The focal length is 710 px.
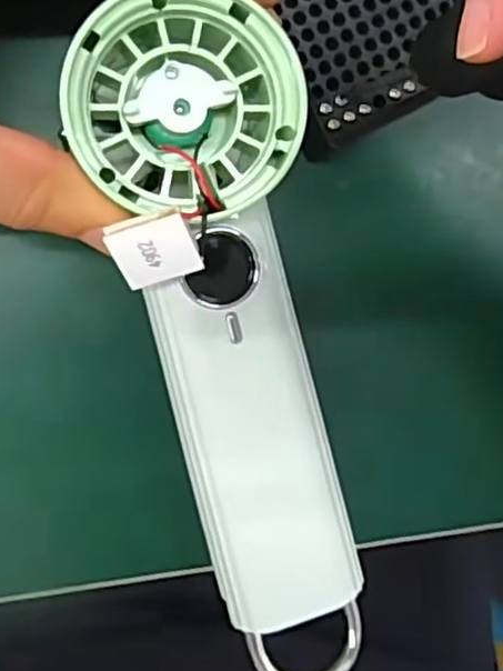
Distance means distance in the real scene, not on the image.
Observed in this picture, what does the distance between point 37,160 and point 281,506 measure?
0.375 feet

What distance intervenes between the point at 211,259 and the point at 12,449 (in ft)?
0.324

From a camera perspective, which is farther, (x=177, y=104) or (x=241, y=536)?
(x=241, y=536)

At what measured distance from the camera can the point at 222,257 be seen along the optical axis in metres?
0.194

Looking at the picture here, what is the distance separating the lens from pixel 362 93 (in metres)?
0.228

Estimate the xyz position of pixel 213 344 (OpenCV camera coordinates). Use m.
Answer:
(-0.011, 0.002, 0.198)

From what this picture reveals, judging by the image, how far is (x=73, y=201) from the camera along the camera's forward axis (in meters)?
0.169

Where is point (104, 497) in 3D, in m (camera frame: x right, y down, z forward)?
(-0.049, 0.053, 0.247)

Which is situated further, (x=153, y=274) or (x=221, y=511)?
(x=221, y=511)

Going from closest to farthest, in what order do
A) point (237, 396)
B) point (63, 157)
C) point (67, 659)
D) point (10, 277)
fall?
point (63, 157), point (237, 396), point (10, 277), point (67, 659)

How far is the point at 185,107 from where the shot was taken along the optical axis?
184 millimetres

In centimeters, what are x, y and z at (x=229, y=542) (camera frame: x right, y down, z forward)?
(-0.7, 5.6, 20.7)

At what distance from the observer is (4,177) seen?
0.524 ft

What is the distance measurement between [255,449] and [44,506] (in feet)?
0.273

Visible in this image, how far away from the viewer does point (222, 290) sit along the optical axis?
0.640ft

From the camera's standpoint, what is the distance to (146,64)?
0.180m

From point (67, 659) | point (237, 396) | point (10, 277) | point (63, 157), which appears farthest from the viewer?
point (67, 659)

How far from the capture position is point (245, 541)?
208 millimetres

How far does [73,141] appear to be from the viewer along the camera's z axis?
0.553 feet

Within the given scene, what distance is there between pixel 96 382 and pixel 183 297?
0.210 feet

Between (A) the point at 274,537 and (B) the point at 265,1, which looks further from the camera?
(A) the point at 274,537

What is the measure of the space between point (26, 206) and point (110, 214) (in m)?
0.020

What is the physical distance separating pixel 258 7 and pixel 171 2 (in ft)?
0.074
